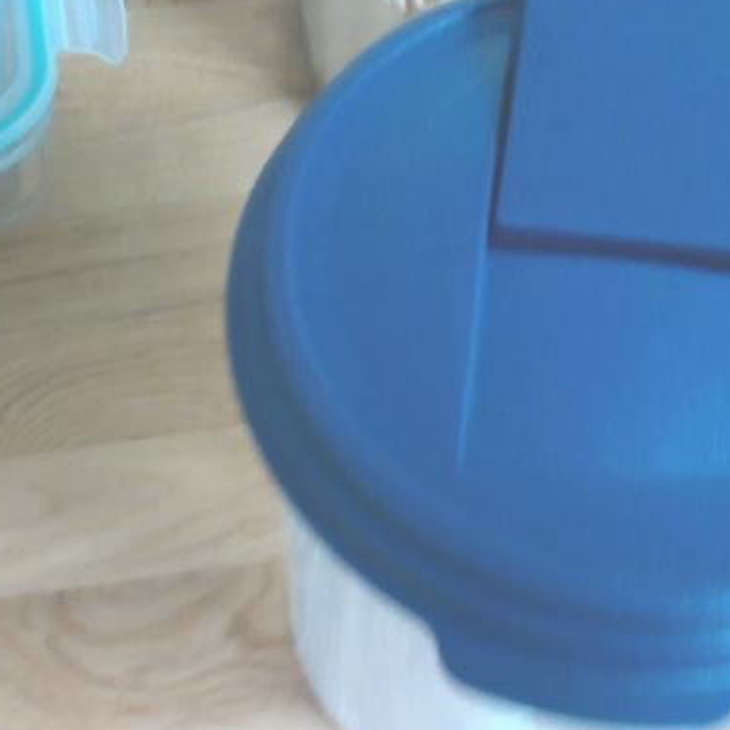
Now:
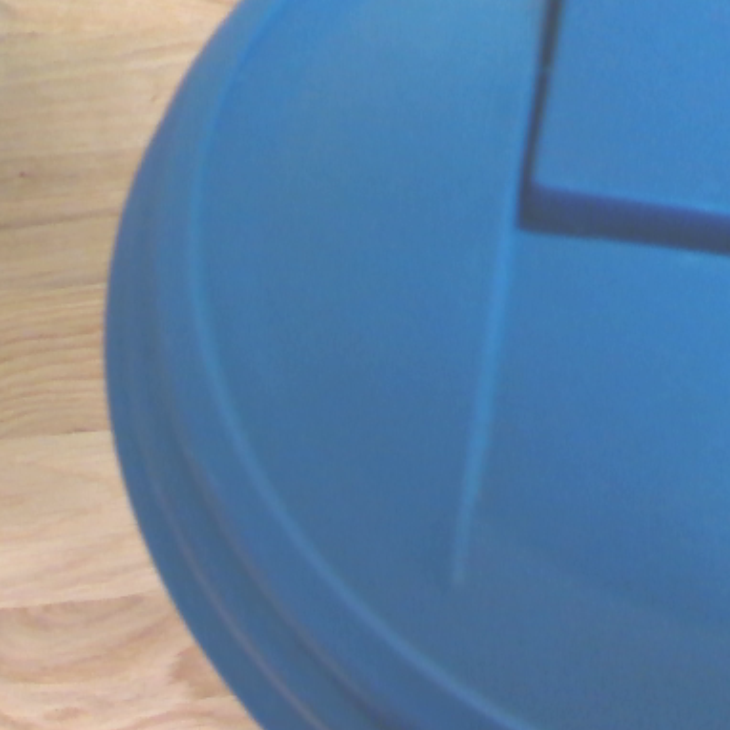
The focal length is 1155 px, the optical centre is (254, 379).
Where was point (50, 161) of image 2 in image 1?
[99, 216]
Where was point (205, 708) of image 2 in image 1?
[255, 659]
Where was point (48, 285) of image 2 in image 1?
[104, 320]
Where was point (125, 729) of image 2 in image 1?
[191, 680]
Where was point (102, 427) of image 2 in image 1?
[156, 435]
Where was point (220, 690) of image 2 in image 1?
[268, 646]
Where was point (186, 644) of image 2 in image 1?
[237, 610]
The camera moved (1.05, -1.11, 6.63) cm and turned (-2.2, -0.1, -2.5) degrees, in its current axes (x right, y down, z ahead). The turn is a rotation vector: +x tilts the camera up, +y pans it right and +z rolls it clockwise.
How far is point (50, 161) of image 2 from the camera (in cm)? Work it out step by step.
Same point in image 1: (99, 216)
Lens distortion: small
Without the rotation = (99, 216) rotated by (2.2, 0.1, 2.5) degrees = (108, 164)
Disparity in x = 108 − 50 = 58 px
Pixels from centre = 108 − 254 = -146 px
Depth = (focal length × move right − pixels from centre × move ahead) ÷ disparity = (1155 × 1.05 − (-146) × 6.63) ÷ 58 = (1212.75 − (-967.98)) ÷ 58 = 2180.73 ÷ 58 = 37.6 cm
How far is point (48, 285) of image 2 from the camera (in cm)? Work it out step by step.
Same point in image 1: (104, 320)
Lens distortion: small
Without the rotation = (104, 320) rotated by (2.2, 0.1, 2.5) degrees = (109, 269)
Disparity in x = 109 − 48 = 61 px
Pixels from centre = 109 − 254 = -145 px
Depth = (focal length × move right − pixels from centre × move ahead) ÷ disparity = (1155 × 1.05 − (-145) × 6.63) ÷ 61 = (1212.75 − (-961.35)) ÷ 61 = 2174.1 ÷ 61 = 35.6 cm
